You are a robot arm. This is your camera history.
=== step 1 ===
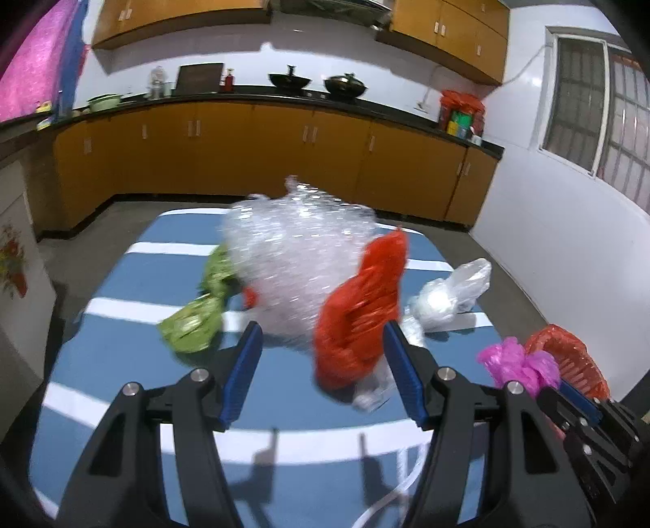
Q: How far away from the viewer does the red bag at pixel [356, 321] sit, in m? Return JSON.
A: {"value_m": 0.17}
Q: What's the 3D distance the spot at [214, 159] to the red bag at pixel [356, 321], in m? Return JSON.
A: {"value_m": 1.59}
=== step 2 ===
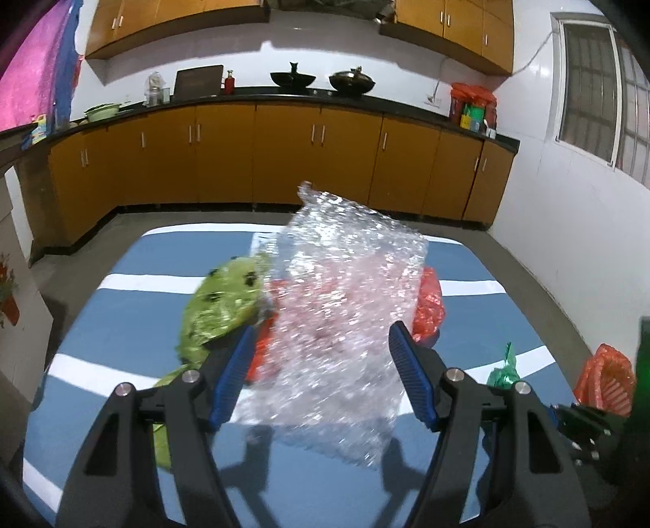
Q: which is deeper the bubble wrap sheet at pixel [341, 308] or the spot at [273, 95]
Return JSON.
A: {"value": "spot at [273, 95]"}
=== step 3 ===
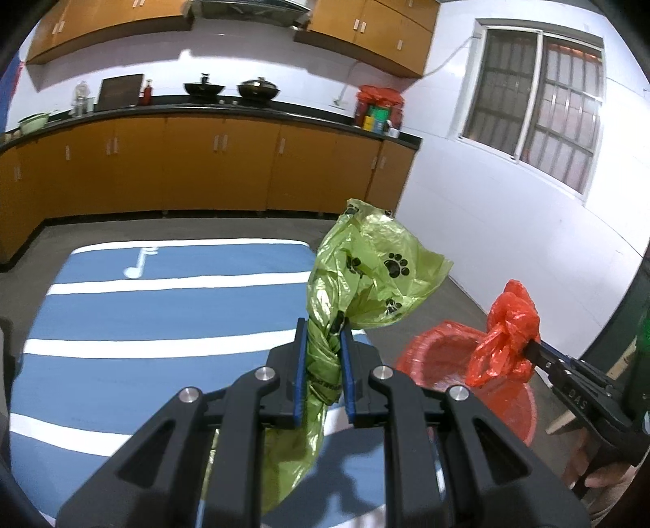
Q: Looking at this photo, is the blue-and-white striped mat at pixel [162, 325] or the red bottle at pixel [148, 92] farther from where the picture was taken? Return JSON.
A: {"value": "red bottle"}
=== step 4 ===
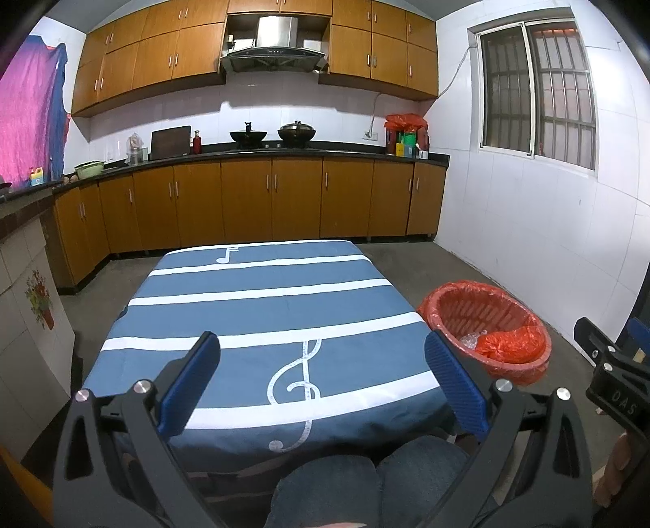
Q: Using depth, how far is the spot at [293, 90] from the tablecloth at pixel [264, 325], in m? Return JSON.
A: {"value_m": 2.28}
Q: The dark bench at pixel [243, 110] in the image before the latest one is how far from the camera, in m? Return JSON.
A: {"value_m": 1.25}
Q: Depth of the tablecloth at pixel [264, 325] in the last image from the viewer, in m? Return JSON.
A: {"value_m": 0.37}
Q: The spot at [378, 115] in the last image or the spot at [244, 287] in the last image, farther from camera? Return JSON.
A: {"value": "spot at [378, 115] in the last image"}
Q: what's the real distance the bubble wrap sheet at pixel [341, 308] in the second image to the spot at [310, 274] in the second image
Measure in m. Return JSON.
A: {"value_m": 0.03}
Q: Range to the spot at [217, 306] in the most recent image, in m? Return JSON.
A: {"value_m": 0.41}
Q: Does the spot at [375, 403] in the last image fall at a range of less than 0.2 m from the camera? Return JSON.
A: {"value": false}
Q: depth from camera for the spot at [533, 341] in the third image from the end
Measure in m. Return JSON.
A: {"value_m": 0.21}
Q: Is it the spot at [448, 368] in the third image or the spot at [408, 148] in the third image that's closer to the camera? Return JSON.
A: {"value": "spot at [448, 368] in the third image"}
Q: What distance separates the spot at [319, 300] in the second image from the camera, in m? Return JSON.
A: {"value_m": 0.17}
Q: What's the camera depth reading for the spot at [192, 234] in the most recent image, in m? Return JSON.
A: {"value_m": 1.70}
